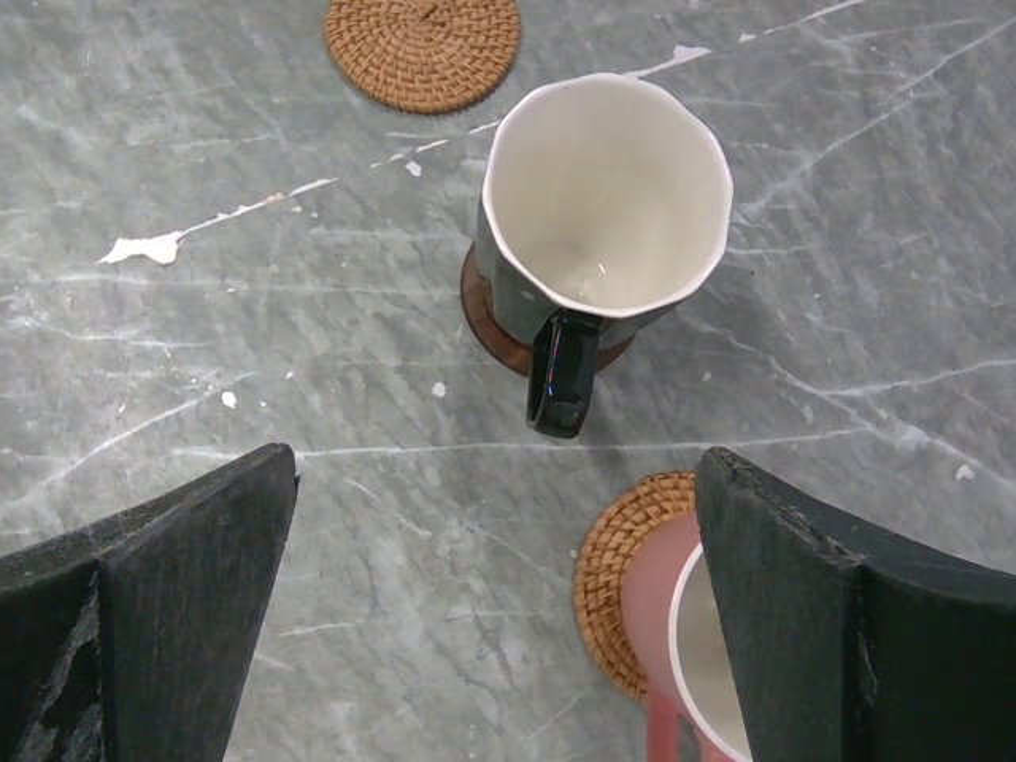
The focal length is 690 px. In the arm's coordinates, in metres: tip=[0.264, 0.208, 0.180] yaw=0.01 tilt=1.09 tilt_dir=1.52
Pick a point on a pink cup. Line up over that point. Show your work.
Pink cup: at (669, 611)
Where the gripper would land: (468, 499)
Error right in the image ≈ 0.059 m
Error up in the image ≈ -0.038 m
Image right, in the arm's axes = (cos(yaw), sin(yaw)) = (cos(0.01), sin(0.01)) = (1.000, 0.010)
Image up, in the arm's axes = (-sin(yaw), cos(yaw)) = (-0.010, 1.000)
Move = error right × image right + error up × image up = 0.059 × (1.000, 0.010) + (-0.038) × (-0.010, 1.000) = (0.059, -0.037) m
Goal = tip + move = (0.264, 0.208) + (0.059, -0.037) = (0.323, 0.171) m
Length of the move = √(0.059² + (-0.037)²) = 0.070 m
Lined up to begin with (within 0.02 m)? 0.070 ≥ 0.02, so no
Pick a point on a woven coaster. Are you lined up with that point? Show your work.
Woven coaster: at (421, 51)
Where the gripper would land: (468, 499)
Error right in the image ≈ -0.029 m
Error up in the image ≈ 0.224 m
Image right, in the arm's axes = (cos(yaw), sin(yaw)) = (cos(0.01), sin(0.01)) = (1.000, 0.010)
Image up, in the arm's axes = (-sin(yaw), cos(yaw)) = (-0.010, 1.000)
Move = error right × image right + error up × image up = -0.029 × (1.000, 0.010) + 0.224 × (-0.010, 1.000) = (-0.031, 0.224) m
Goal = tip + move = (0.264, 0.208) + (-0.031, 0.224) = (0.233, 0.432) m
Length of the move = √((-0.031)² + 0.224²) = 0.226 m
Lined up (within 0.02 m)? 0.226 ≥ 0.02, so no
